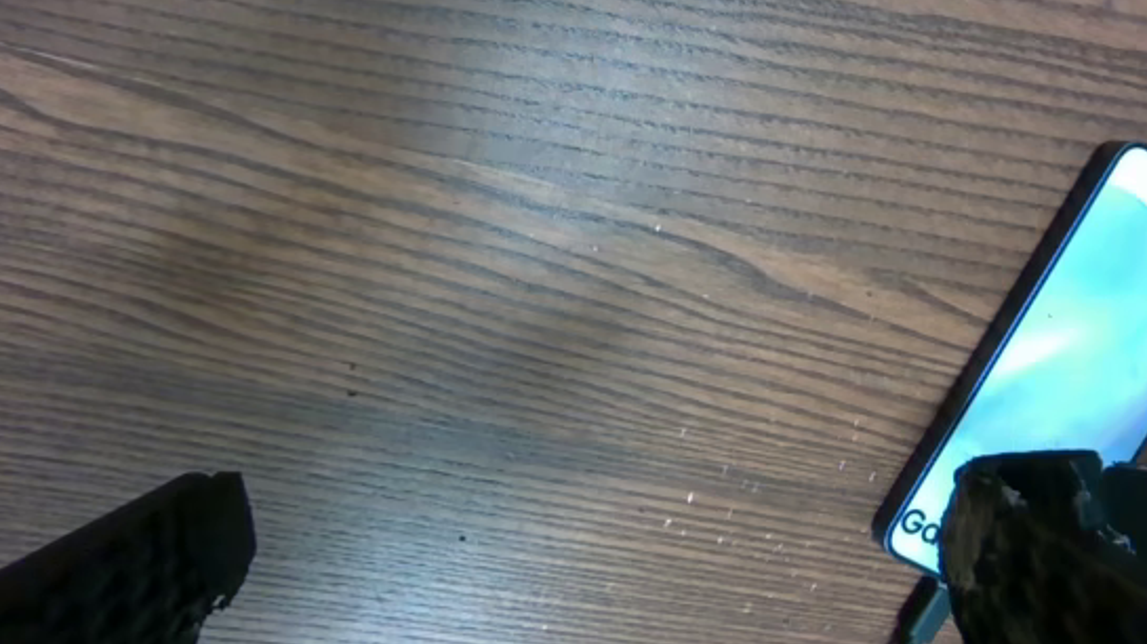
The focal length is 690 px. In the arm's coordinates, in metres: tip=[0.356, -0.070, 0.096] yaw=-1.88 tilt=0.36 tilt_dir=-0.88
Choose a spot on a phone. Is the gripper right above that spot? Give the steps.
Phone: at (1118, 304)
Spot straight below the gripper: (488, 332)
Gap right in the image ≈ 0.209 m
Gap up in the image ≈ 0.005 m
Image right, in the arm's axes = (cos(yaw), sin(yaw)) = (cos(-1.88), sin(-1.88)) = (-0.304, -0.953)
Image up, in the arm's axes = (-sin(yaw), cos(yaw)) = (0.953, -0.304)
Move = gap right × image right + gap up × image up = 0.209 × (-0.304, -0.953) + 0.005 × (0.953, -0.304) = (-0.059, -0.201) m
Target = tip + move = (0.356, -0.070) + (-0.059, -0.201) = (0.297, -0.271) m
Distance to move = √((-0.059)² + (-0.201)²) = 0.209 m
Lined up (within 0.02 m)? 0.209 ≥ 0.02, so no
